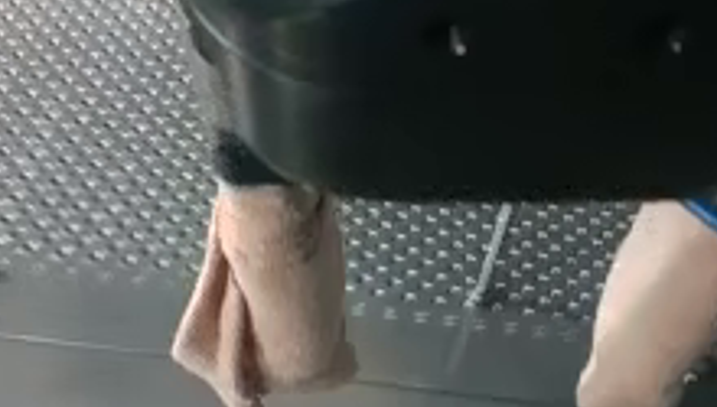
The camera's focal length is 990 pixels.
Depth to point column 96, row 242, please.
646 mm
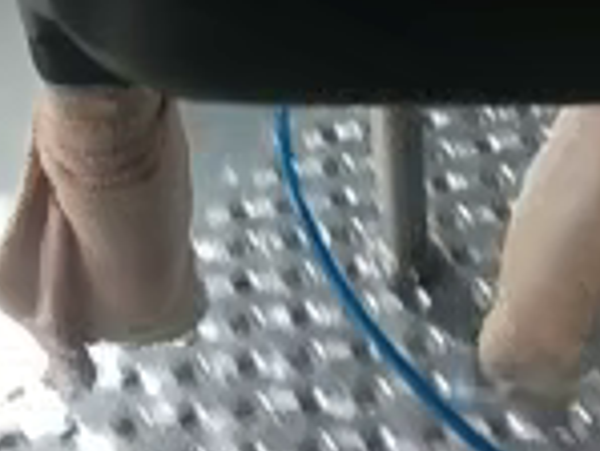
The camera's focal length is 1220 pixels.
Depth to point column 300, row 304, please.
308 mm
